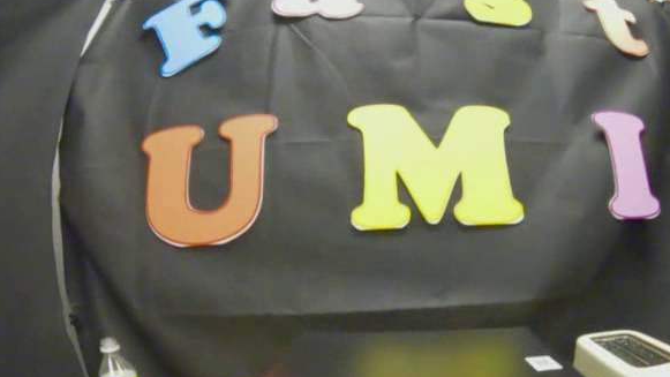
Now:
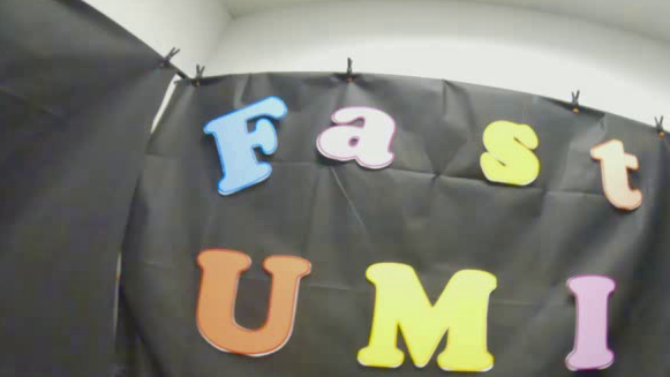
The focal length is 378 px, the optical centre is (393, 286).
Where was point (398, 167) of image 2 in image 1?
[370, 15]
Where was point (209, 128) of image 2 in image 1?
[149, 24]
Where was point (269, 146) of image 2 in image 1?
[217, 21]
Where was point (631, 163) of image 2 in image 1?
[628, 17]
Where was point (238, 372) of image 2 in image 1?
[202, 271]
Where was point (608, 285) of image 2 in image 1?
[637, 123]
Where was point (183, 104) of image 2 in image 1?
[121, 15]
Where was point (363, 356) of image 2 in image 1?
[359, 218]
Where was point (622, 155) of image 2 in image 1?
[616, 9]
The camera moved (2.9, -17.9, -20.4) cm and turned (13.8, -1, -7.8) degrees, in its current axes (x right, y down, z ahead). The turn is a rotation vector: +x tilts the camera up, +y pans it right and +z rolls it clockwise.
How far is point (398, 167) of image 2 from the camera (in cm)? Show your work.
In image 1: (370, 15)
Lens distortion: too large to triangulate
Estimated depth ≈ 106.8 cm
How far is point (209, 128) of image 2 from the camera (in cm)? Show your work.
In image 1: (149, 24)
Lens distortion: too large to triangulate
Estimated depth ≈ 105.2 cm
